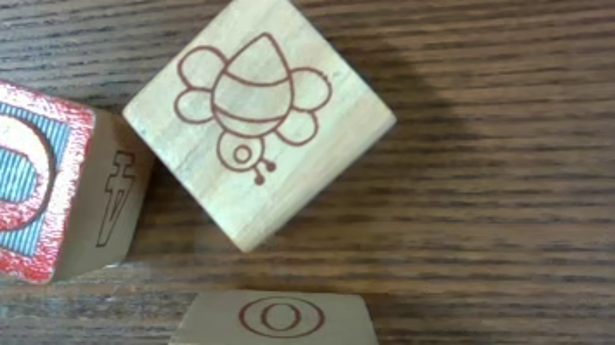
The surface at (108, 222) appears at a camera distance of 10.1 cm.
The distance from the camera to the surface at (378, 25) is 11.3 cm.
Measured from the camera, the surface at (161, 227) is 11.6 cm away.
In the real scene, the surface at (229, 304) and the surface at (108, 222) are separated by 2.7 cm, point to point.
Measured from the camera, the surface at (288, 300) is 10.2 cm away.
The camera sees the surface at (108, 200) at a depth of 9.8 cm.
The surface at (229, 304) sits 9.9 cm from the camera.
